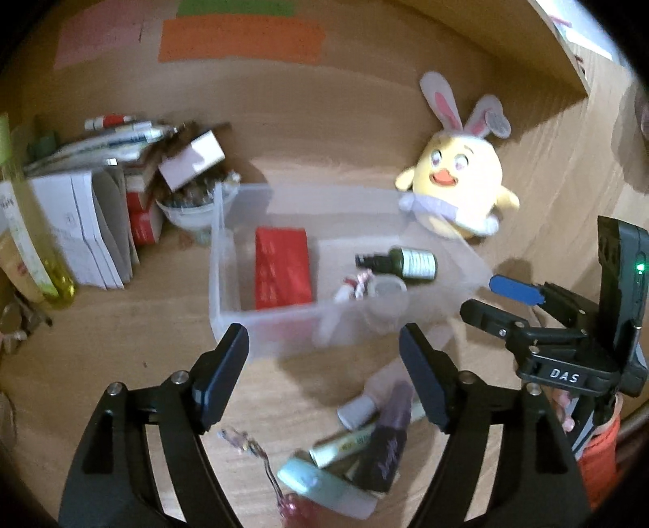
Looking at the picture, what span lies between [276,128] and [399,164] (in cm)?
23.2

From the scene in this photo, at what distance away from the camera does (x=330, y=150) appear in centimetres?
36.0

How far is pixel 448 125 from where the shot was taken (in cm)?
34.3

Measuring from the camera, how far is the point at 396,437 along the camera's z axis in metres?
0.126

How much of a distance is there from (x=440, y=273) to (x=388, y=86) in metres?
0.288

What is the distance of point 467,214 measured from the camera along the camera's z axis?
0.999 feet

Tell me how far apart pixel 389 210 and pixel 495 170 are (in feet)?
0.619

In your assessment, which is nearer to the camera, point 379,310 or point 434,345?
point 379,310

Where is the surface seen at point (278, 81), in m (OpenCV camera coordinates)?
(-0.060, -0.237, 0.260)

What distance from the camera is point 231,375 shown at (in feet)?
0.284

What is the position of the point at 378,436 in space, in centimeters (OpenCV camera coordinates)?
(3.5, 11.3, 13.1)

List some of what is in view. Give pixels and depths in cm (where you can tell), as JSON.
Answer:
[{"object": "red packet", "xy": [282, 267], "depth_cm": 24.5}, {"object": "clear plastic bin", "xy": [226, 260]}, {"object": "yellow-green bottle", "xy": [24, 227]}, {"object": "clear tape roll", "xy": [385, 293]}, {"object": "dark green spray bottle", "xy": [410, 264], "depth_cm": 25.8}]

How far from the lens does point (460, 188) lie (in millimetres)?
314

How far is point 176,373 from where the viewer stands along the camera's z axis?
0.232ft

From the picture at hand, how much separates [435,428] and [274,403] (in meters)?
0.140

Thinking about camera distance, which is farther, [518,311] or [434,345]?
[518,311]

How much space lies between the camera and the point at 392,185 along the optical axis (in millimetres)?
445

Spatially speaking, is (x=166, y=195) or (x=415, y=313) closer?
(x=415, y=313)
